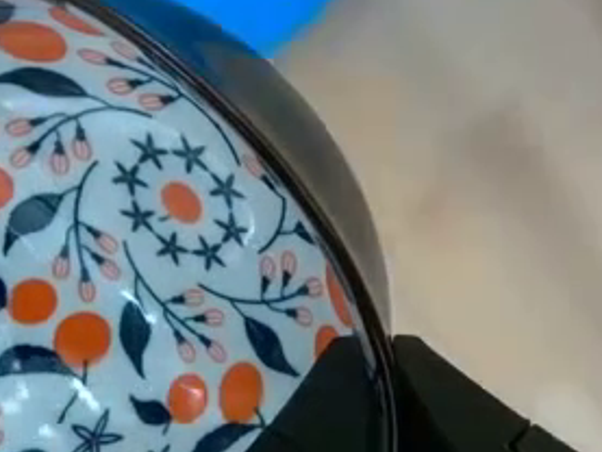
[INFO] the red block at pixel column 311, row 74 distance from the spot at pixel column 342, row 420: not in the image
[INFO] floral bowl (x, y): column 22, row 214
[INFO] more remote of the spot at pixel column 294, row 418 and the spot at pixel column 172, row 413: the spot at pixel column 172, row 413
